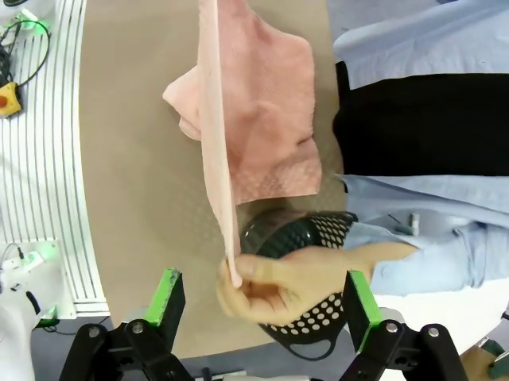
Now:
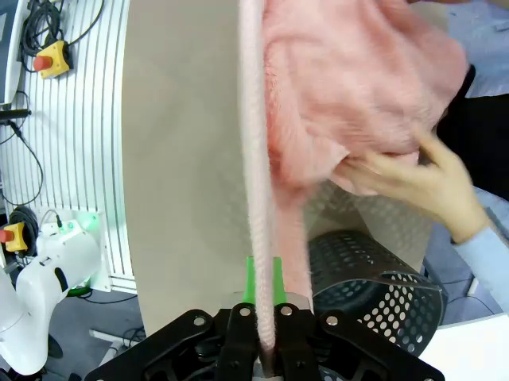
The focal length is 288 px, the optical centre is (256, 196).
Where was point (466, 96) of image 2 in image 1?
[351, 87]
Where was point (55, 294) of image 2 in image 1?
[30, 316]
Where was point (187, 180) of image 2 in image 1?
[140, 189]
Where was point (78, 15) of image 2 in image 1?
[25, 59]
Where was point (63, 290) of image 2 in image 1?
[36, 313]
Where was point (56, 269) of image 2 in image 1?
[27, 293]
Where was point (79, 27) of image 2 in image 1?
[27, 70]
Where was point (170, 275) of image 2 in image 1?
[134, 278]
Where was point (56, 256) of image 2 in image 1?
[25, 283]
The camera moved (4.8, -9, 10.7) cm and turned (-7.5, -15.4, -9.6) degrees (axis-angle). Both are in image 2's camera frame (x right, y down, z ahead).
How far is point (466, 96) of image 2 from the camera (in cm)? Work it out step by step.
In image 1: (351, 87)
Lens distortion: too large to triangulate
Estimated depth ≈ 39.3 cm
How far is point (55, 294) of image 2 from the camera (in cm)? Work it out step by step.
In image 1: (30, 316)
Lens distortion: too large to triangulate
Estimated depth ≈ 49.2 cm
